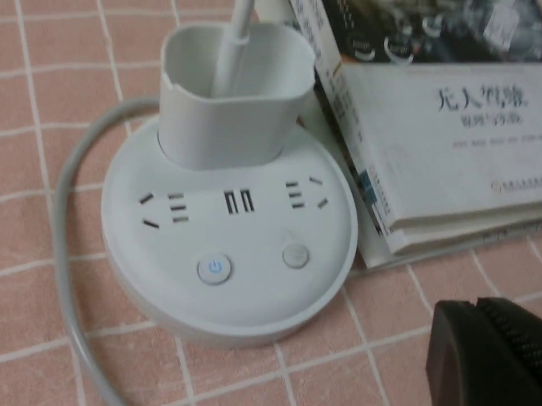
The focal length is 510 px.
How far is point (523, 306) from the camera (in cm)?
31.4
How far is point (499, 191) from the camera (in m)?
0.299
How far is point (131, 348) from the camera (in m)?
0.250
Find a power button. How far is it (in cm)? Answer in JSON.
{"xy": [214, 268], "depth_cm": 24.4}
